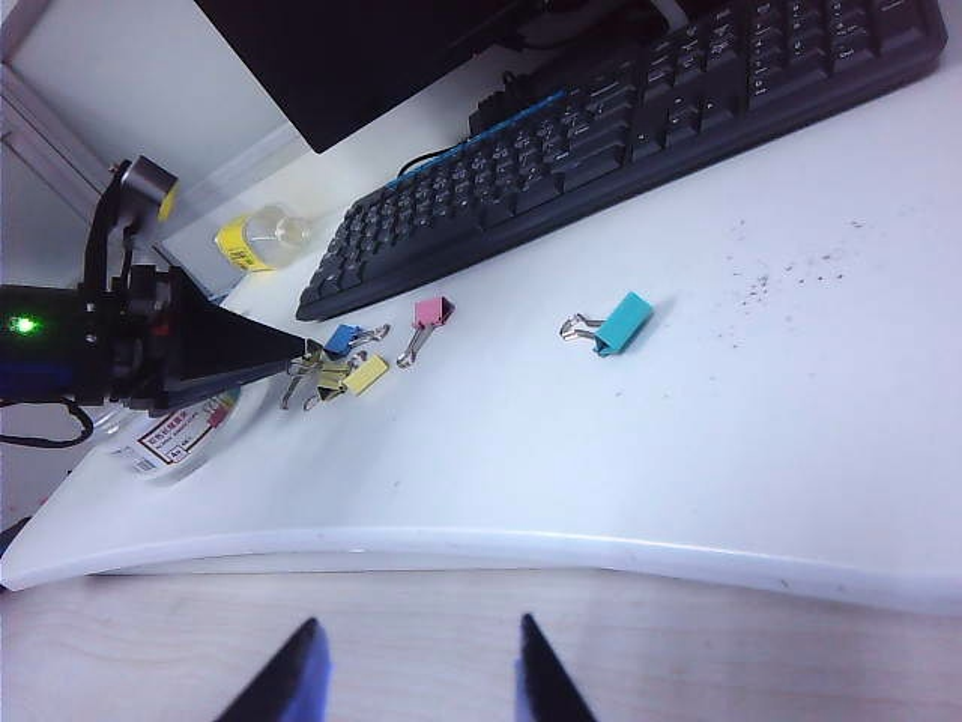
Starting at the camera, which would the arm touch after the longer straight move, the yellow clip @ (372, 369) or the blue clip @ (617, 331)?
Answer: The yellow clip
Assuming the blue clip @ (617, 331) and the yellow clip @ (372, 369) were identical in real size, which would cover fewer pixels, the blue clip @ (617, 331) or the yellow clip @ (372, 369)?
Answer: The yellow clip
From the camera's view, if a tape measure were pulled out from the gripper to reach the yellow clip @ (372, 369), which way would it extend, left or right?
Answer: Left
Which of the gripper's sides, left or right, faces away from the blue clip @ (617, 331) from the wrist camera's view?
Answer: Left
